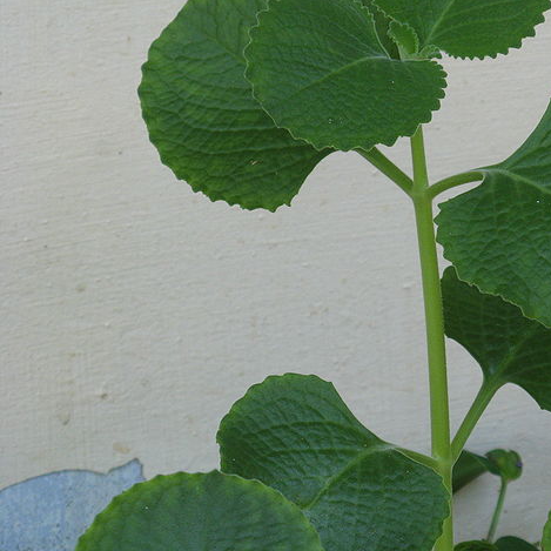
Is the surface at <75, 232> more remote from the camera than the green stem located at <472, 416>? yes
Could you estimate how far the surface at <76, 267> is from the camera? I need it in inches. 23.7
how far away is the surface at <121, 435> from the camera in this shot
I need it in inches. 23.7
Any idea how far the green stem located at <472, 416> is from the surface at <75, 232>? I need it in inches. 8.5
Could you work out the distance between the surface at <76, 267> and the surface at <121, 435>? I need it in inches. 2.4
